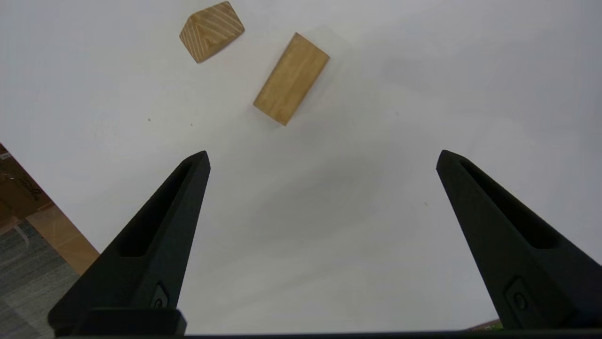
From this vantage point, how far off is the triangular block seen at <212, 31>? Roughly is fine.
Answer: Roughly 9 inches from the viewpoint.
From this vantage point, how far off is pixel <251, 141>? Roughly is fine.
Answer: Roughly 11 inches from the viewpoint.
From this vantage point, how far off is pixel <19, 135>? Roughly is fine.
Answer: Roughly 11 inches from the viewpoint.
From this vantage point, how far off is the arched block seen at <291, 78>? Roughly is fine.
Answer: Roughly 9 inches from the viewpoint.
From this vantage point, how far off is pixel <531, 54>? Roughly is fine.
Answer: Roughly 9 inches from the viewpoint.
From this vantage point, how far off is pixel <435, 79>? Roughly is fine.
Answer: Roughly 9 inches from the viewpoint.
